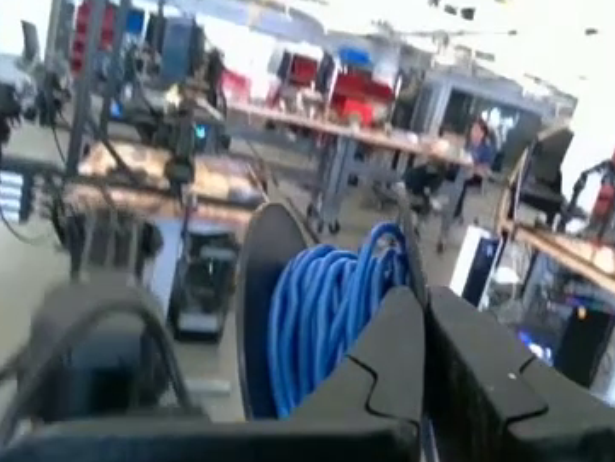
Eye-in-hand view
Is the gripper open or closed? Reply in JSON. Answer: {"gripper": "closed"}
Which of pixel (x=547, y=164) and pixel (x=413, y=166) is the camera farther from? Answer: Probably pixel (x=413, y=166).
I need to know if pixel (x=435, y=169) is closer than 10 meters to the camera. Answer: yes
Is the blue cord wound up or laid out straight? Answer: The blue cord is wound up on a spool.
Is it pixel (x=416, y=154) or pixel (x=431, y=317) that's closer to the camera? Answer: I'd say pixel (x=431, y=317).
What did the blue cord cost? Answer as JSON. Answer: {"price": null, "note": "can't tell from the photo"}
Pixel (x=215, y=28) and the blue coil near (x=329, y=317): which one is nearer to the camera? Answer: The blue coil near (x=329, y=317) is nearer the lens.
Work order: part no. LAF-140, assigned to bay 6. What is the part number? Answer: LAF-140
